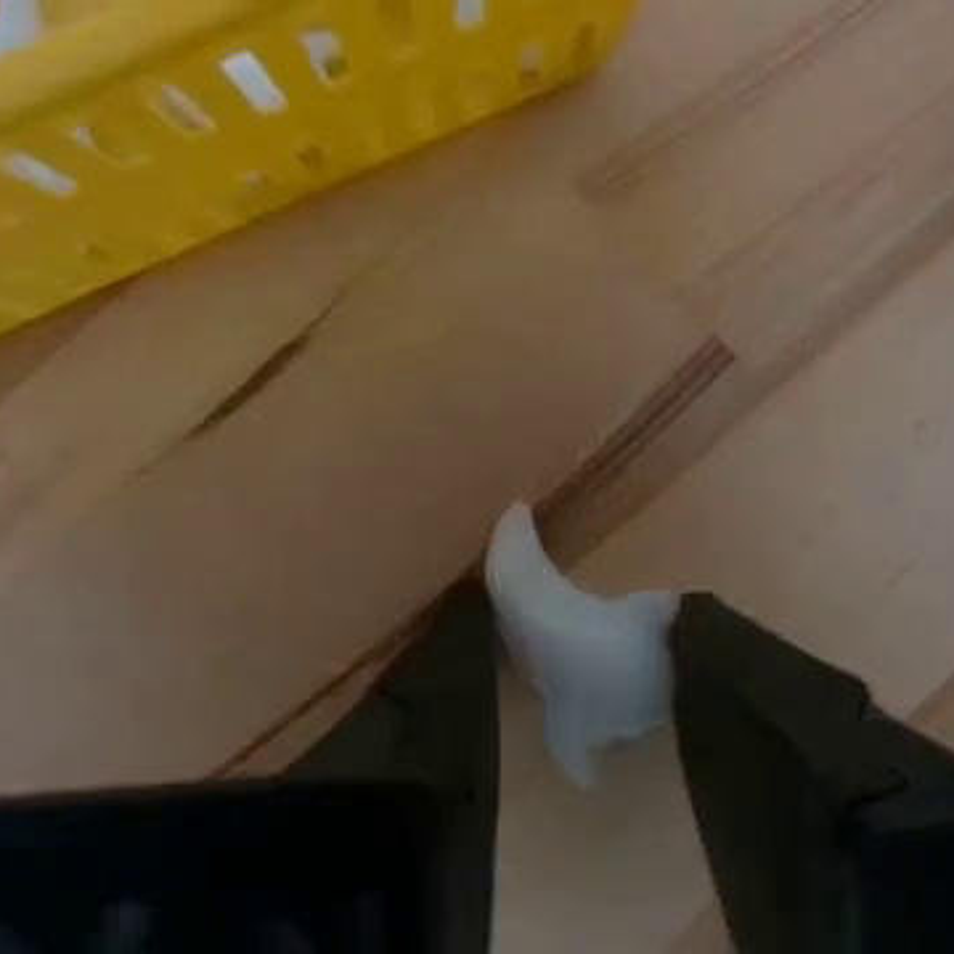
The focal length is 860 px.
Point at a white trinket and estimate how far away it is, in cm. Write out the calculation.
Pixel: (584, 661)
Edge pixels: (514, 659), (676, 594)
Size in the image = √((676 − 514)² + (659 − 594)²) = 175 px
True size ≈ 2.2 cm
Distance = focal length × true size ÷ size in the image = 860 × 2.2 ÷ 175 = 10.8 cm
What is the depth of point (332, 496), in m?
0.110
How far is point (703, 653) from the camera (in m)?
0.090
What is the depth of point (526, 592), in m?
0.105
